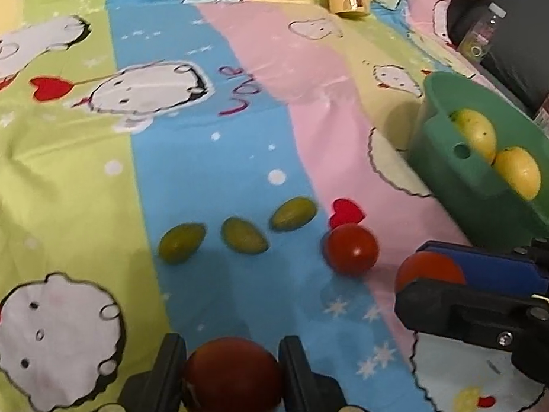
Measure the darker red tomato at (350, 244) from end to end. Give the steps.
True span ≈ 3.0 cm
Opposite edges: (350, 224), (350, 275)
Span in the image = 275 - 224 = 51 px
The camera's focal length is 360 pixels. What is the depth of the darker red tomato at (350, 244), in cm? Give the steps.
Depth = focal length · true span / span in the image = 360 · 3.0 / 51 = 21.2 cm
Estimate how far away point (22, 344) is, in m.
0.15
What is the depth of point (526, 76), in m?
0.53
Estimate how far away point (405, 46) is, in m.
0.48
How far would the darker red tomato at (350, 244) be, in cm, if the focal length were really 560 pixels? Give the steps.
Depth = focal length · true span / span in the image = 560 · 3.0 / 51 = 32.9 cm
